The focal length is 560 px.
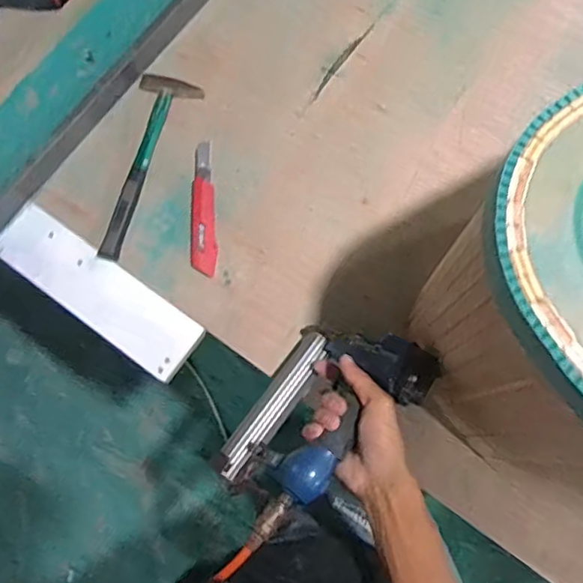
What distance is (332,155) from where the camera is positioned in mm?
772

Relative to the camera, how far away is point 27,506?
4.720 feet

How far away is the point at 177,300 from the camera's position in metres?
0.73

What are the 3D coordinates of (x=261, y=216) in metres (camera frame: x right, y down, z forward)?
(-0.040, -0.101, 0.747)

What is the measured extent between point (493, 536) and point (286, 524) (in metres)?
0.24

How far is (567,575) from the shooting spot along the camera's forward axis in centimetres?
63.6

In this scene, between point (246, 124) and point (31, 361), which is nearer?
point (246, 124)

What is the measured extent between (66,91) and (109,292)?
30.0 centimetres

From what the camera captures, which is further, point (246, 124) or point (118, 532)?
point (118, 532)

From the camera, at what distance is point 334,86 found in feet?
2.62

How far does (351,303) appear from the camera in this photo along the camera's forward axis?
70.8 cm

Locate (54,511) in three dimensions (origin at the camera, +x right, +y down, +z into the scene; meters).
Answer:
(-0.611, 0.566, 1.432)

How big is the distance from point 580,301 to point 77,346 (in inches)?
56.84

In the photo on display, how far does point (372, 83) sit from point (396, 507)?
0.57 m

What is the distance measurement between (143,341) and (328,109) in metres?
0.41

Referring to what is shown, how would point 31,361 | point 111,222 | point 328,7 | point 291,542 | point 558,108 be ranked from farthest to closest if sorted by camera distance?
1. point 31,361
2. point 328,7
3. point 111,222
4. point 291,542
5. point 558,108

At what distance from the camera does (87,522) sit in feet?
4.67

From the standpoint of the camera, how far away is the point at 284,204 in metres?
0.75

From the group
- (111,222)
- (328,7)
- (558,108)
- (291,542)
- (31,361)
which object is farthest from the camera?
(31,361)

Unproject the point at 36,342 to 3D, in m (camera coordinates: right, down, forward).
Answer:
(-0.714, 0.142, 1.556)

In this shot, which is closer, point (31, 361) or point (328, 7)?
point (328, 7)

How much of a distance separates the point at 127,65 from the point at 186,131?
0.13 m

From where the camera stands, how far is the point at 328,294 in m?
0.72
